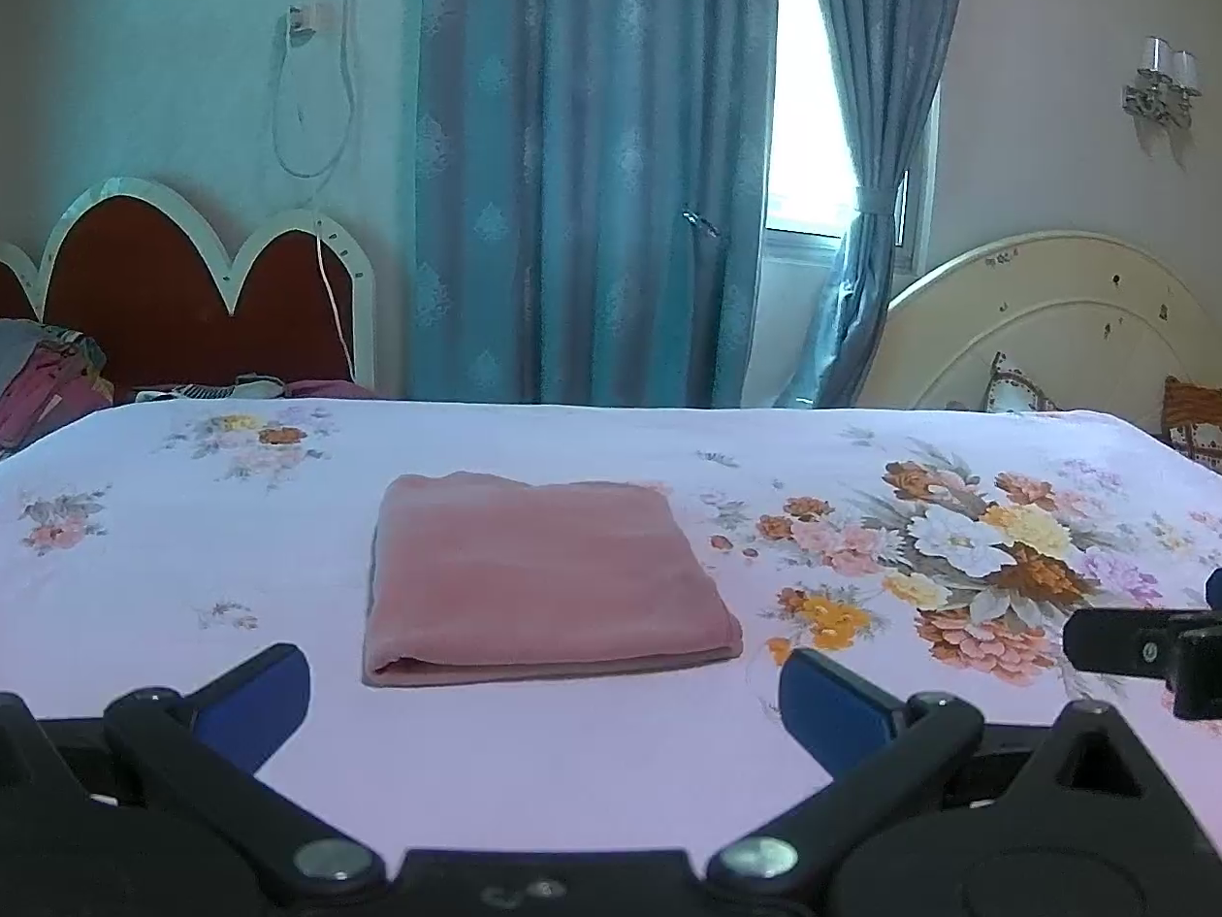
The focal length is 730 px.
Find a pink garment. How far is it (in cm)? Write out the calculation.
Location: (497, 577)
Endpoints: (372, 582), (700, 565)
Size in the image = √((700 − 372)² + (582 − 565)²) = 328 px
Actual size ≈ 23.8 cm
Distance from the camera = focal length × actual size / size in the image = 730 × 23.8 / 328 = 53.0 cm
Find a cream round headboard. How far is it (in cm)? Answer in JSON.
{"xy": [1084, 314], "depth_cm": 166.0}
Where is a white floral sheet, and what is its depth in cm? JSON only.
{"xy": [152, 542], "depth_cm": 56.4}
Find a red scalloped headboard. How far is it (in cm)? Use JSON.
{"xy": [136, 271], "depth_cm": 166.6}
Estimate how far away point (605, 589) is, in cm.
50.5
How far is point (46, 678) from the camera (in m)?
0.381
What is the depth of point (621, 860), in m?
0.061
